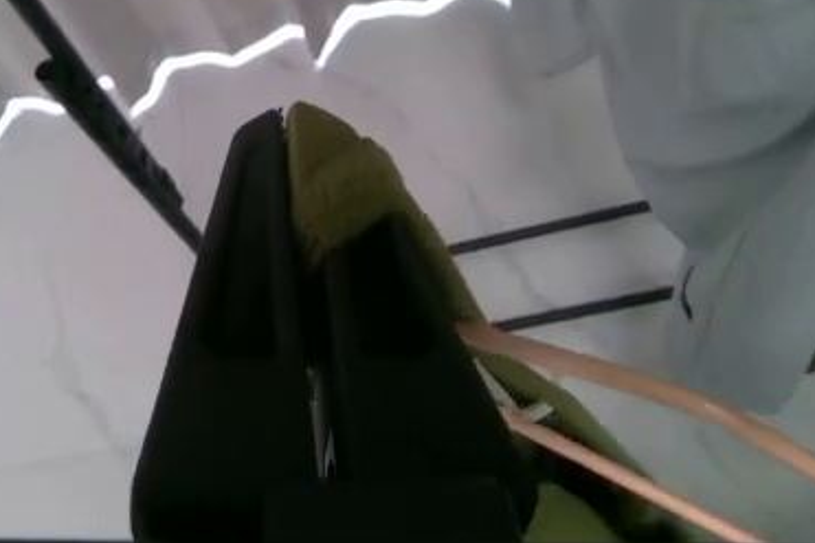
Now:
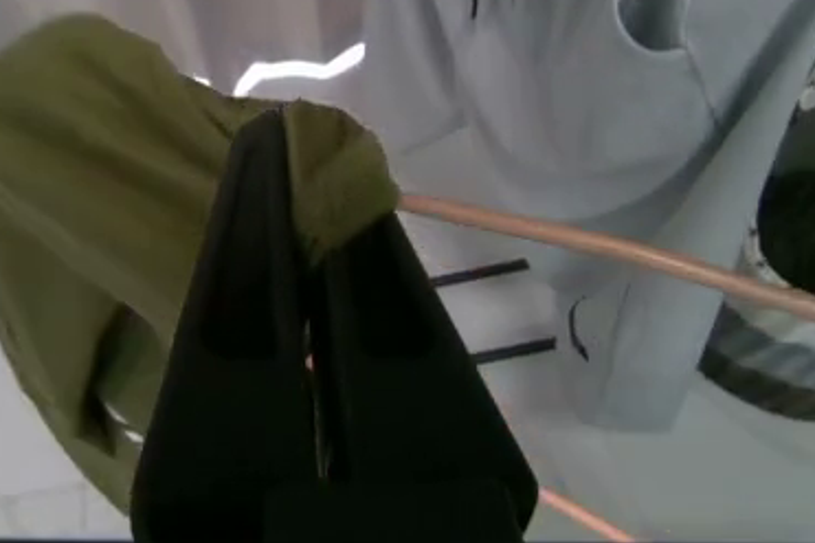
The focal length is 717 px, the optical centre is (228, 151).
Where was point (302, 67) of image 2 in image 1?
[400, 5]
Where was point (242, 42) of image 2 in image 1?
out of view
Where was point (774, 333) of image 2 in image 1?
out of view
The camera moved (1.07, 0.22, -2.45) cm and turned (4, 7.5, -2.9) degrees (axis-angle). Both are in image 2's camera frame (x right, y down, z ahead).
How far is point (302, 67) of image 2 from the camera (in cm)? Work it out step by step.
In image 1: (400, 5)
Lens distortion: small
Corrected for the turn = (400, 5) rotated by (-4, -7.5, 2.9) degrees = (308, 65)
Shift in x = 308 - 302 = 6 px, too small to triangulate
Depth ~ 152.5 cm
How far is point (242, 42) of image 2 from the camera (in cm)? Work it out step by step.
In image 1: out of view, so can't triangulate
Depth ~ 146.1 cm
